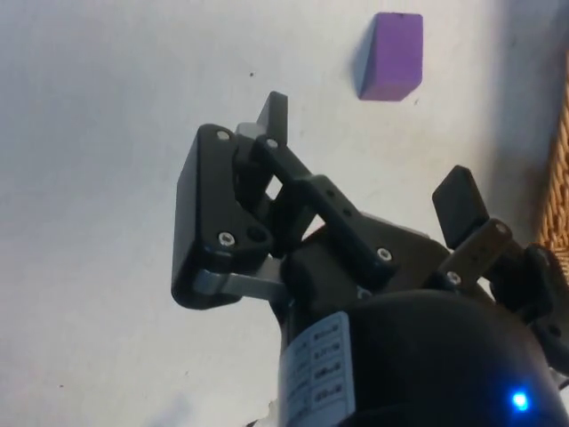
The surface at column 217, row 382 is how far from the camera? Report lengths in inches. Return JSON.

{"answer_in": 23.2}

If you measured from the camera, how much farther would the surface at column 25, row 404 be than the surface at column 444, row 71? Report lengths in inches. Return JSON.

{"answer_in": 9.0}

From where this photo was taken, how far away is the block at column 391, row 55? Report lengths in inches. Return JSON.

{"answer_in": 13.1}

Is it the surface at column 68, row 379 or the surface at column 349, row 95 that's farther from the camera? Return JSON.

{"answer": "surface at column 68, row 379"}

depth from camera for the surface at column 311, row 15
Report lengths in inches. Return JSON.

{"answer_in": 13.0}

What's the z-distance of the surface at column 490, row 104 from the camera? Report lengths in inches. Return JSON.

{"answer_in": 14.9}

Please give distance of the block at column 391, row 55 from the surface at column 444, row 71. Report lengths in inches. Return JSON.

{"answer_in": 1.9}

